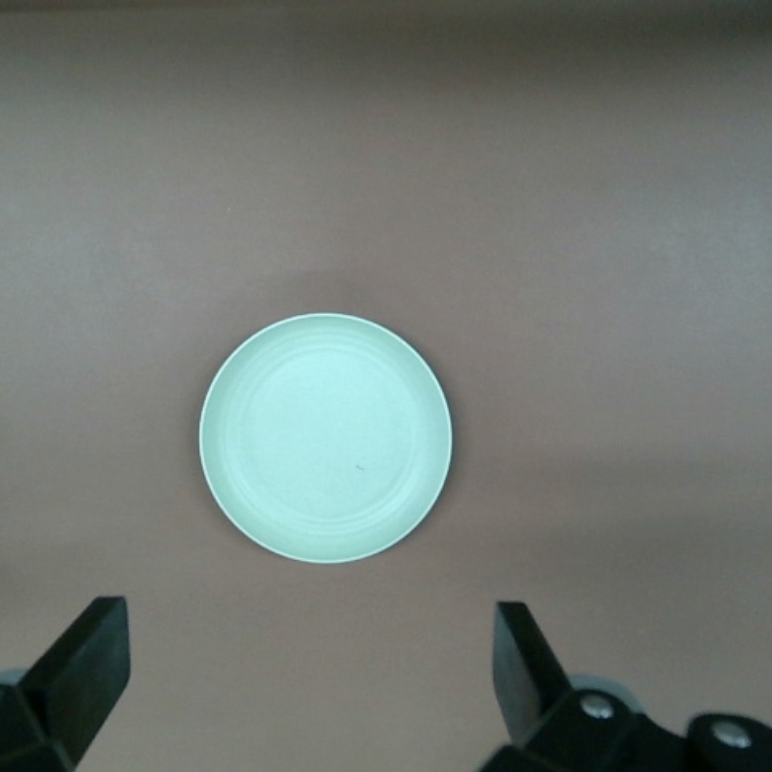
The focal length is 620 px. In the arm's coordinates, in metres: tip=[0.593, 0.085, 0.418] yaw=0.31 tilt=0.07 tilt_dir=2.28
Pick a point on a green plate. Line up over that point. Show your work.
Green plate: pixel (327, 441)
Where the gripper would land: (354, 430)
Offset right in the picture ≈ -0.025 m
Offset up in the picture ≈ -0.010 m
Picture right, in the arm's axes = (cos(yaw), sin(yaw)) = (cos(0.31), sin(0.31)) = (0.952, 0.305)
Picture up, in the arm's axes = (-sin(yaw), cos(yaw)) = (-0.305, 0.952)
Move = offset right × picture right + offset up × picture up = -0.025 × (0.952, 0.305) + (-0.010) × (-0.305, 0.952) = (-0.021, -0.017) m
Target = tip + move = (0.593, 0.085) + (-0.021, -0.017) = (0.572, 0.068) m
Distance to move = √((-0.021)² + (-0.017)²) = 0.027 m
Already lined up (within 0.02 m)? 0.027 ≥ 0.02, so no
